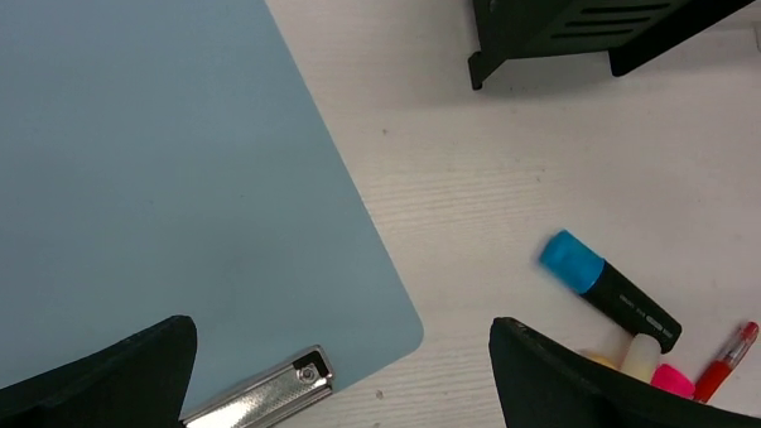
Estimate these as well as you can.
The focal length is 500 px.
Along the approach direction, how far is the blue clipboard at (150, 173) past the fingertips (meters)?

0.130 meters along the approach axis.

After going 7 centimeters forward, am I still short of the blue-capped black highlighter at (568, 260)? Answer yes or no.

yes

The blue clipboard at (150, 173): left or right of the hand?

My answer: left.

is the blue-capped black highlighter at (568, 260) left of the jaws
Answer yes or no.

no

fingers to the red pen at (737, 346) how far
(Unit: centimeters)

It measures 31.4 centimeters.

